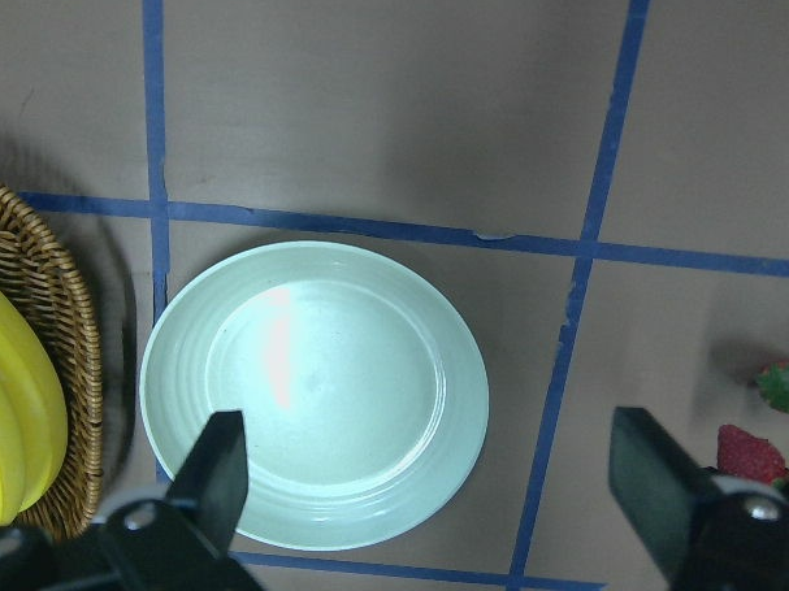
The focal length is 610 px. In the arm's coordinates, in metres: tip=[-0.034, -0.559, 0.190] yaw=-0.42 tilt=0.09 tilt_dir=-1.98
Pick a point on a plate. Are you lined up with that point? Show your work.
Plate: pixel (351, 366)
Where the gripper would land: (410, 247)
Offset right in the picture ≈ -0.034 m
Offset up in the picture ≈ -0.070 m
Picture right, in the arm's axes = (cos(yaw), sin(yaw)) = (cos(-0.42), sin(-0.42)) = (0.913, -0.408)
Picture up, in the arm's axes = (-sin(yaw), cos(yaw)) = (0.408, 0.913)
Move = offset right * picture right + offset up * picture up = -0.034 * (0.913, -0.408) + (-0.070) * (0.408, 0.913) = (-0.060, -0.050) m
New position = tip + move = (-0.034, -0.559) + (-0.060, -0.050) = (-0.094, -0.609) m
Distance to move = sqrt((-0.060)^2 + (-0.050)^2) = 0.078 m
Lined up (within 0.02 m)? 0.078 >= 0.02, so no
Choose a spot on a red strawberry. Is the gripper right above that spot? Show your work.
Red strawberry: pixel (746, 455)
Where the gripper would land: (410, 247)
Offset right in the picture ≈ 0.170 m
Offset up in the picture ≈ -0.095 m
Picture right, in the arm's axes = (cos(yaw), sin(yaw)) = (cos(-0.42), sin(-0.42)) = (0.913, -0.408)
Picture up, in the arm's axes = (-sin(yaw), cos(yaw)) = (0.408, 0.913)
Move = offset right * picture right + offset up * picture up = 0.170 * (0.913, -0.408) + (-0.095) * (0.408, 0.913) = (0.116, -0.156) m
New position = tip + move = (-0.034, -0.559) + (0.116, -0.156) = (0.082, -0.715) m
Distance to move = sqrt(0.116^2 + (-0.156)^2) = 0.194 m
Lined up (within 0.02 m)? 0.194 >= 0.02, so no
